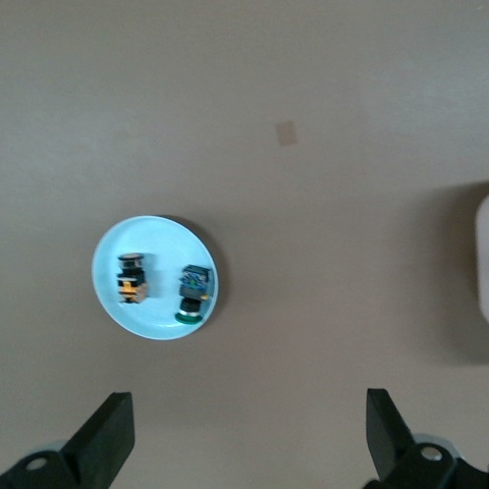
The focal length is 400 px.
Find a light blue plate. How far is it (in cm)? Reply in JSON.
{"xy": [168, 245], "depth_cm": 56.3}
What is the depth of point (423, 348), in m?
0.557
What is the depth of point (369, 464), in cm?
61.0
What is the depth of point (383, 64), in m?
0.480
